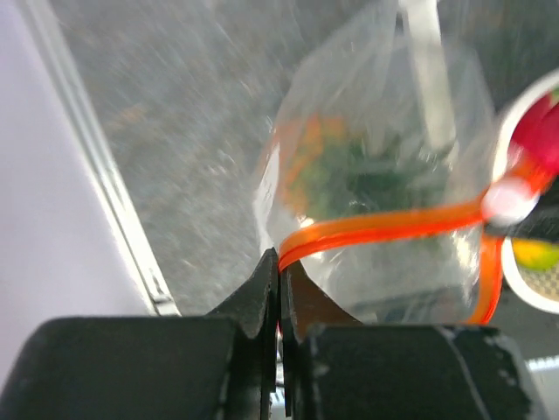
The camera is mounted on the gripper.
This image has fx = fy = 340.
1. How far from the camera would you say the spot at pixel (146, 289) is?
approximately 52.4 cm
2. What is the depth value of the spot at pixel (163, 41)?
approximately 39.9 cm
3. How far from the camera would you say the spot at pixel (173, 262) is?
approximately 48.3 cm
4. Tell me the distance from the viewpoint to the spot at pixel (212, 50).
approximately 39.6 cm
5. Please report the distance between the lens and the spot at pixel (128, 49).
approximately 40.6 cm
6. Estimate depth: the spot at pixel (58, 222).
approximately 43.3 cm
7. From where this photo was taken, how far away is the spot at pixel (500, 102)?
approximately 37.7 cm
